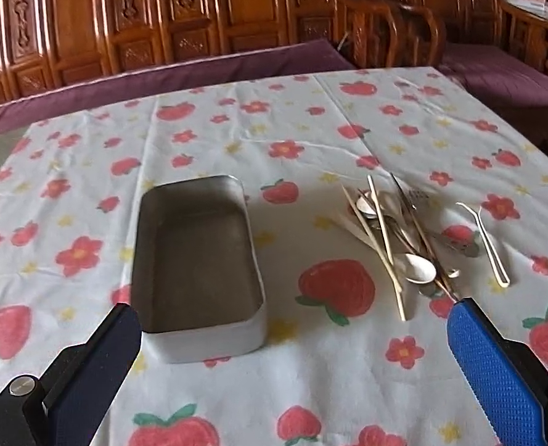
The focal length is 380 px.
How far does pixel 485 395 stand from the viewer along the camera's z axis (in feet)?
0.27

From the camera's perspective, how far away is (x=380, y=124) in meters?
0.63

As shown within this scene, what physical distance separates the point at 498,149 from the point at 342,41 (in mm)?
878

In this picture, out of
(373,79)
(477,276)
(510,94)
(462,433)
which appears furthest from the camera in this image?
(510,94)

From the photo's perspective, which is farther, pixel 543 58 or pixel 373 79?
pixel 543 58

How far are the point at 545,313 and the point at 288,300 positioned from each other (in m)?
0.28

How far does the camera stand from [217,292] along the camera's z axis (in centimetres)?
38.4

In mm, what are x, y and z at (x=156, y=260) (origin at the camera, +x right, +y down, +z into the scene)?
(-134, 44, 419)

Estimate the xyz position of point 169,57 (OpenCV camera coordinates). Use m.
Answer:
(-0.404, -0.623, 1.308)

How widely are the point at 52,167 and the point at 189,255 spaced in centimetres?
37.7

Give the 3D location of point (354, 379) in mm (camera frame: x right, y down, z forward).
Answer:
(68, 136, 305)

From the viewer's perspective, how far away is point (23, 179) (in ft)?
1.91

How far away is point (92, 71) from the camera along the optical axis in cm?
128.5

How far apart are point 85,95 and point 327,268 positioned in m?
1.13

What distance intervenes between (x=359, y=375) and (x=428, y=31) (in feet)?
3.45

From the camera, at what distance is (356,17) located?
1090mm

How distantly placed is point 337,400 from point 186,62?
1285 millimetres

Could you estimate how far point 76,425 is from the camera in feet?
0.24

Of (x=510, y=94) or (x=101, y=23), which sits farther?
(x=101, y=23)

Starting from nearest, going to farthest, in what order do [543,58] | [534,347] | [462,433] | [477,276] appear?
[462,433], [534,347], [477,276], [543,58]

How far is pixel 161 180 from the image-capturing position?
21.39 inches

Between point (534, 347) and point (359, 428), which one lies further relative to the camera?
point (534, 347)

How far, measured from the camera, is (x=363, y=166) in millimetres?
536
